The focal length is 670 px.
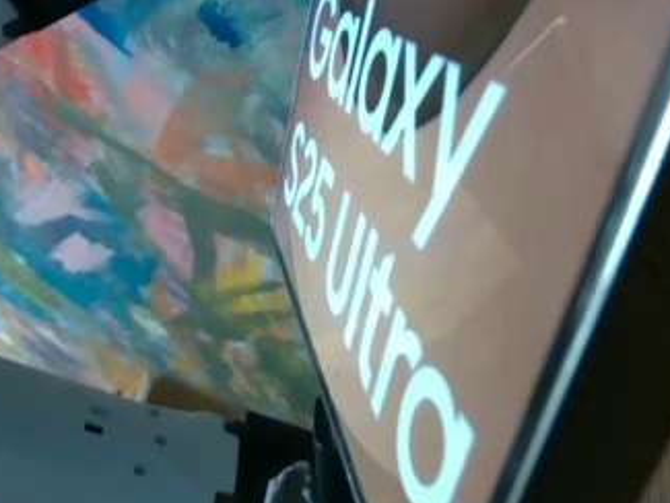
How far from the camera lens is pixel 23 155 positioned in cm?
104.8

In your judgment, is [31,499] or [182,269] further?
[182,269]

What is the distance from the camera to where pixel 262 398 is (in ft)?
4.823

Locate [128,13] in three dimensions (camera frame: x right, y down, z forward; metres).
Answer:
(-0.249, -0.287, 0.808)

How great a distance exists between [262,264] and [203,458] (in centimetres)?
82.9

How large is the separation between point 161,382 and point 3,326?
0.381 meters

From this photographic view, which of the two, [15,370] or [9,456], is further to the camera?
[15,370]

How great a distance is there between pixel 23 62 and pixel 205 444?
2.573 ft

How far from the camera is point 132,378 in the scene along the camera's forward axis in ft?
5.054

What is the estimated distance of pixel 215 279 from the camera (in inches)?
46.58

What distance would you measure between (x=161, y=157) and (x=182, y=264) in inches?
9.83

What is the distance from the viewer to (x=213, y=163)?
3.173ft

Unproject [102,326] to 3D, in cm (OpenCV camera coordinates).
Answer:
(-49.1, 15.9, 140.0)

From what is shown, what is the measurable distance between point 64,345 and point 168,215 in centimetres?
61.2

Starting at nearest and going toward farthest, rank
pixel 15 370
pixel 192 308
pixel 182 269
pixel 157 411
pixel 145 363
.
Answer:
1. pixel 15 370
2. pixel 157 411
3. pixel 182 269
4. pixel 192 308
5. pixel 145 363

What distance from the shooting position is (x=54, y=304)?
137.0cm

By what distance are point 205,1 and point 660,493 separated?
683 mm

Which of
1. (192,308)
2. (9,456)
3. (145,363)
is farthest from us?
(145,363)

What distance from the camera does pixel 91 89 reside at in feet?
3.000

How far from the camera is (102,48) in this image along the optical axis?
85.7cm

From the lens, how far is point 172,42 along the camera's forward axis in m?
0.827

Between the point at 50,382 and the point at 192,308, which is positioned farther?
the point at 192,308

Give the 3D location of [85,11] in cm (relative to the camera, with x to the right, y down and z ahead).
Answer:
(-30.6, -29.4, 81.9)
